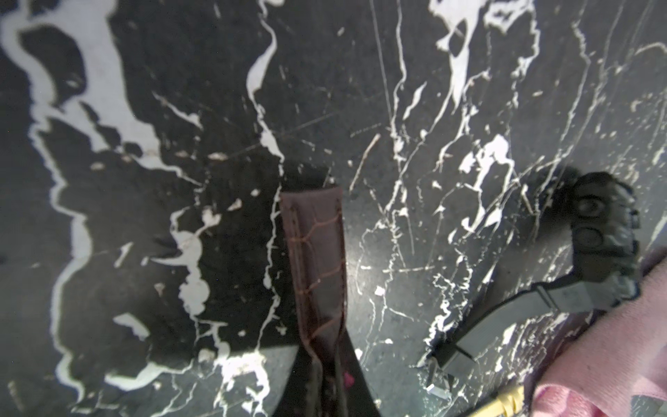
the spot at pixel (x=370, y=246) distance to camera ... 3.5 inches
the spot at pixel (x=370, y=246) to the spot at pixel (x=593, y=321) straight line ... 8.9 inches
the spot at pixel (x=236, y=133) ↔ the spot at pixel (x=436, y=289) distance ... 4.1 inches
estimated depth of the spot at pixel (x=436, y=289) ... 4.4 inches
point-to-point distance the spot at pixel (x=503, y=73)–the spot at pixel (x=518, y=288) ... 4.4 inches
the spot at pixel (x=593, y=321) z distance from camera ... 7.2 inches
